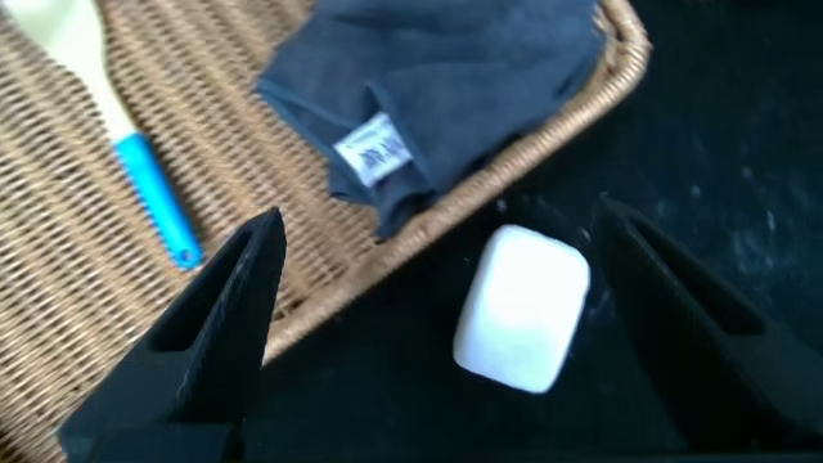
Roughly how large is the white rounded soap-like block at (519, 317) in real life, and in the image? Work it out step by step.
Physical size ≈ 8.4 cm
Edges: (496, 381), (548, 238)
Size in the image = sqrt((548 - 496)^2 + (381 - 238)^2) = 152 px
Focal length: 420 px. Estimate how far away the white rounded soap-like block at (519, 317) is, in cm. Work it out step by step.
Distance = focal length * physical size / size in the image = 420 * 8.4 / 152 = 23.2 cm
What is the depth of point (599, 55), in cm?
19.7
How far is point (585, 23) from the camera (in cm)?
18.8
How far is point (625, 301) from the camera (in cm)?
10.5
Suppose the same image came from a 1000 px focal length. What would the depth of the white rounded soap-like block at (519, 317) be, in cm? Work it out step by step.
Distance = focal length * physical size / size in the image = 1000 * 8.4 / 152 = 55.3 cm
